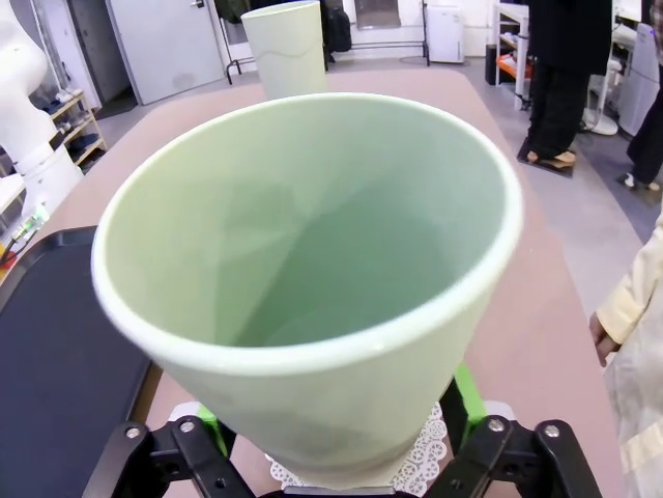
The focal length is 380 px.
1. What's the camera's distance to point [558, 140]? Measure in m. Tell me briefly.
The z-distance from the camera to point [558, 140] is 1.69 m.
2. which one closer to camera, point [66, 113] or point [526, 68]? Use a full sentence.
In this photo, of point [66, 113] and point [526, 68], the one closer to the camera is point [526, 68].
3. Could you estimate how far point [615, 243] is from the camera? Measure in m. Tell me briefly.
From the lens, point [615, 243] is about 1.36 m away.
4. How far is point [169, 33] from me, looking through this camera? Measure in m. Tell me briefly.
Point [169, 33] appears at a camera distance of 3.22 m.
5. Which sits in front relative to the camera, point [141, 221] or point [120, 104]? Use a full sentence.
Of point [141, 221] and point [120, 104], nearest the camera position is point [141, 221].
